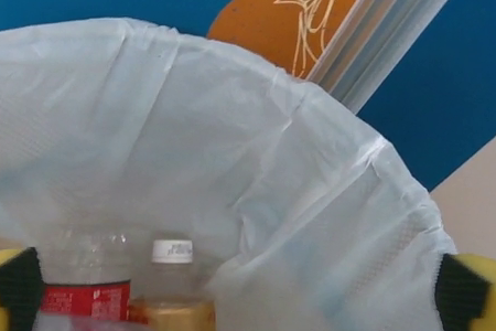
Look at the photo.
Question: To separate the white cap at pixel (173, 252) from the red-labelled bottle at pixel (85, 294) by inserting the gripper between them, on which side of the red-labelled bottle at pixel (85, 294) does it enter in the image, left or right?
Answer: Right.

Question: In a swap of the white cap at pixel (173, 252) and the red-labelled bottle at pixel (85, 294), is the white cap at pixel (173, 252)'s trip across the image toward the left or right?
Answer: Left.

